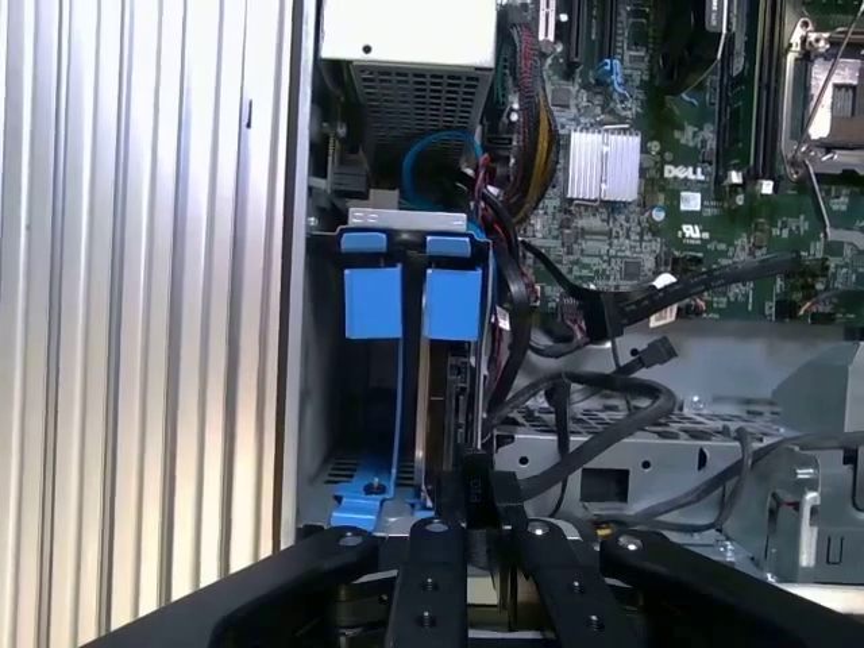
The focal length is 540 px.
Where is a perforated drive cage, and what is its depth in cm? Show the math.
Pixel: (412, 101)
Opposite edges: (365, 107), (481, 114)
Size in the image = sqrt((481 - 365)^2 + (114 - 107)^2) = 116 px
Actual size ≈ 5.0 cm
Distance from the camera = focal length * actual size / size in the image = 540 * 5.0 / 116 = 23.3 cm
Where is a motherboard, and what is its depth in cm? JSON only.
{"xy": [718, 199], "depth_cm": 33.5}
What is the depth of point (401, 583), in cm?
9.3
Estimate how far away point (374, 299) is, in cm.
19.8
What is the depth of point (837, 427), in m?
0.27
